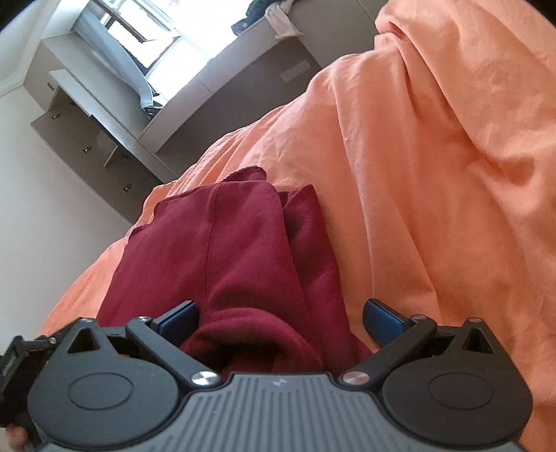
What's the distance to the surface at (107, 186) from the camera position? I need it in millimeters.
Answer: I'd say 1872mm.
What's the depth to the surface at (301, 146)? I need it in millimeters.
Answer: It's roughly 238mm from the lens.
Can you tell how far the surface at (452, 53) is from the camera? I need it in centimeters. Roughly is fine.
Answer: It's about 15cm away.
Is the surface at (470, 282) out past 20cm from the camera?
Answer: no
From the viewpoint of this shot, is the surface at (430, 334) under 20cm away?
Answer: yes
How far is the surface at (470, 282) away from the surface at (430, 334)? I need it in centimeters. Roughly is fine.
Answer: Around 6cm, point to point.
